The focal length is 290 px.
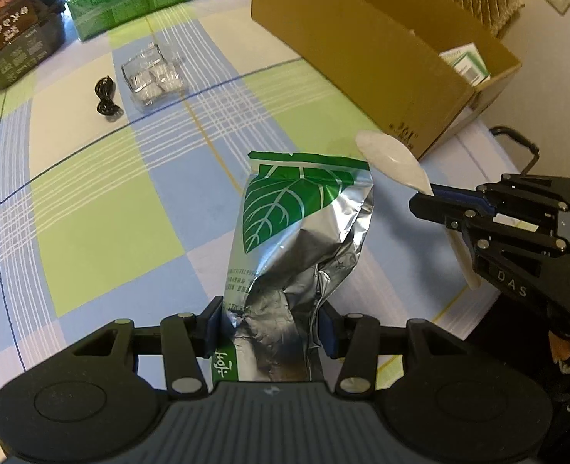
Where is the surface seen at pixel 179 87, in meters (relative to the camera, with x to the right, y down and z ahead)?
(-0.125, -0.175, 0.298)

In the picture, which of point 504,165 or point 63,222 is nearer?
point 63,222

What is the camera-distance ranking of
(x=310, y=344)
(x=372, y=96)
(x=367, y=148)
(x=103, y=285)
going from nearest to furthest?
(x=310, y=344)
(x=367, y=148)
(x=103, y=285)
(x=372, y=96)

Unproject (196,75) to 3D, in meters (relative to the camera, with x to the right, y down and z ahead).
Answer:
(-0.109, -0.196, 0.309)

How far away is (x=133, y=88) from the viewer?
27.6cm

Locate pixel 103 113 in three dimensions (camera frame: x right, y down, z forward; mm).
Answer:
(-204, -135, 259)

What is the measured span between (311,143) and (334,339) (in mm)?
236

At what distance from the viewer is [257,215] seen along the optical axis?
13.4 centimetres

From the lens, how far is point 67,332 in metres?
0.197

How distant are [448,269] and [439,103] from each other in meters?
0.166

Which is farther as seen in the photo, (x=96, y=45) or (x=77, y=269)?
(x=96, y=45)

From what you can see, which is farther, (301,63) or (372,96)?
(301,63)

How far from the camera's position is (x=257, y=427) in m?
0.047

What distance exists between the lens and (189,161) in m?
0.269

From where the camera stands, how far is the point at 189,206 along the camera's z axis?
25.4 centimetres

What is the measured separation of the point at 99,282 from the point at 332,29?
35.4cm

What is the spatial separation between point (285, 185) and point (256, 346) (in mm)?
77

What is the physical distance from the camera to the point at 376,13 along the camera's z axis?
20.2cm

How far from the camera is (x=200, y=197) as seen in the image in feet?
0.845

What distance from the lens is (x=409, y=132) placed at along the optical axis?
0.275 meters

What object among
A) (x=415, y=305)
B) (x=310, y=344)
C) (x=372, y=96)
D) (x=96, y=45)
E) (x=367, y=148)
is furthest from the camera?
(x=96, y=45)

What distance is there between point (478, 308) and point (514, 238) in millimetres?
177

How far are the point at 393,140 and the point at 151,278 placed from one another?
0.223m
